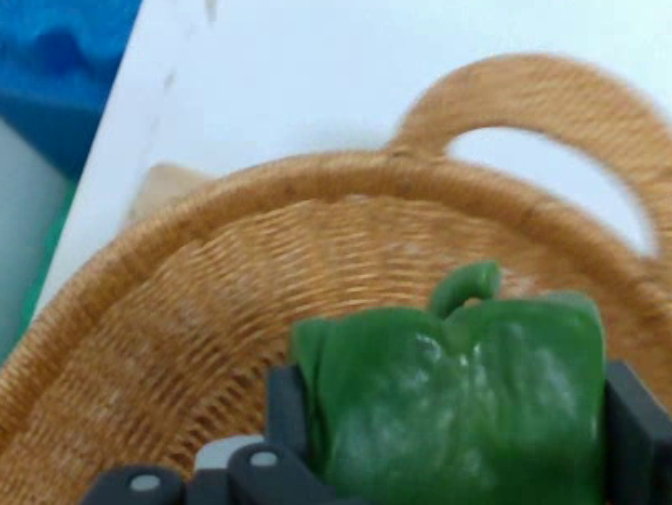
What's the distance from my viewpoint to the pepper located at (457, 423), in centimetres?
17cm
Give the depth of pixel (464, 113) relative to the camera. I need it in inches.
12in
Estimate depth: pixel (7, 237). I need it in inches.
27in
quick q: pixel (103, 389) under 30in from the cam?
Yep
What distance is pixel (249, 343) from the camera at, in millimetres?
403mm
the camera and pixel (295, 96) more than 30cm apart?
Yep
